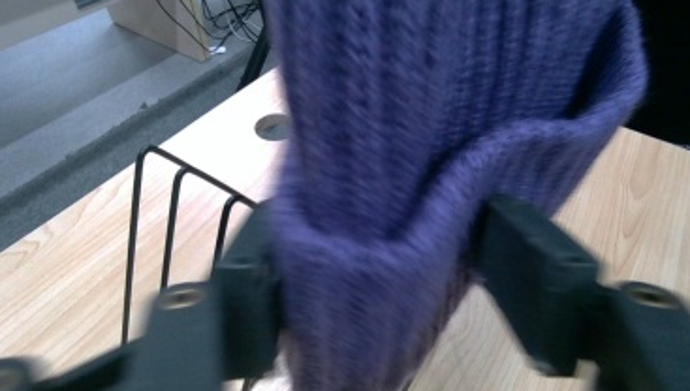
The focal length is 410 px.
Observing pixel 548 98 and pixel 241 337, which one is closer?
pixel 241 337

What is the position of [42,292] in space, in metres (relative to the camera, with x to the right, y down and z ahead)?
(-0.252, 0.080, 0.337)

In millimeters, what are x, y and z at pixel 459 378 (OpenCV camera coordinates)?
(86, 137, 301)

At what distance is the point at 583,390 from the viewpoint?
0.297 metres

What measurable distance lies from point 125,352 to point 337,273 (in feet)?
0.146

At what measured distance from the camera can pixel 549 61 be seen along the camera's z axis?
103 millimetres

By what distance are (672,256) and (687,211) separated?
71mm

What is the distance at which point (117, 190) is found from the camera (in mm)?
412

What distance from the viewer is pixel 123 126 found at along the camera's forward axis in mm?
1363

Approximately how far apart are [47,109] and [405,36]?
5.589ft

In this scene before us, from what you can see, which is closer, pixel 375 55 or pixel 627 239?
pixel 375 55

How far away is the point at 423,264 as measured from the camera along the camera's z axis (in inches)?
3.77

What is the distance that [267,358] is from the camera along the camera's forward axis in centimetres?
7.9

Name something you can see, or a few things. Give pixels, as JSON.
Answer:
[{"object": "folded cuff", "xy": [525, 160]}, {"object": "rack", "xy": [175, 211]}]

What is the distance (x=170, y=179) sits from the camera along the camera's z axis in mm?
424

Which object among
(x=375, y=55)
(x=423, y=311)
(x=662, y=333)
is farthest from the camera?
(x=423, y=311)

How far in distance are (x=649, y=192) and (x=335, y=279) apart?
47.4 cm

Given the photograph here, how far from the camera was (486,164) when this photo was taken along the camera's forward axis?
103 mm
